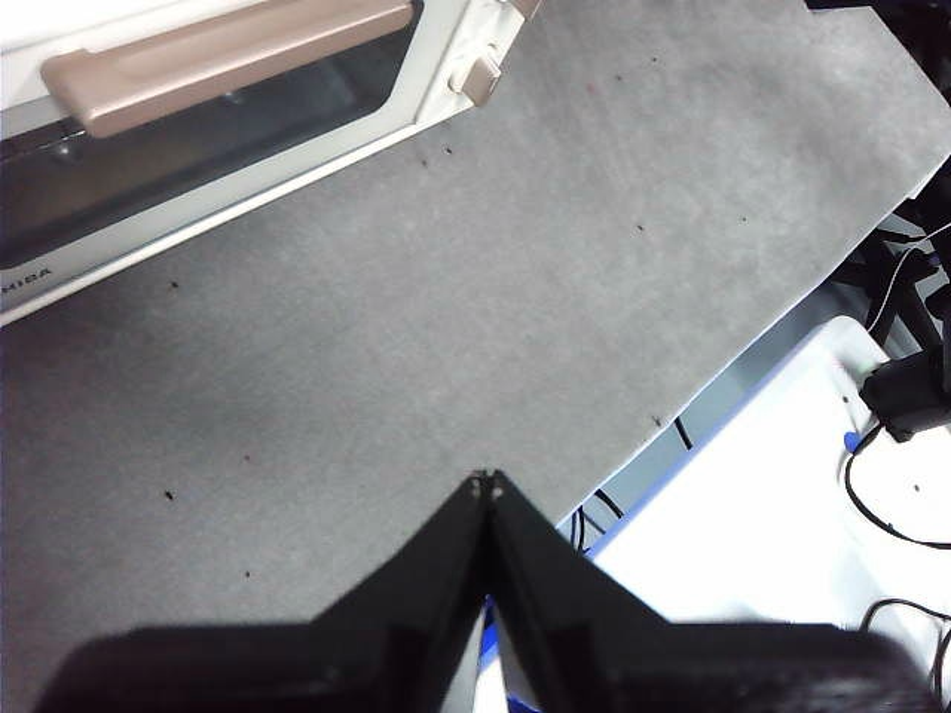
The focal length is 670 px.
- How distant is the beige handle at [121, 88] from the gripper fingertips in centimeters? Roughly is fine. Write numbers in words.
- nineteen centimetres
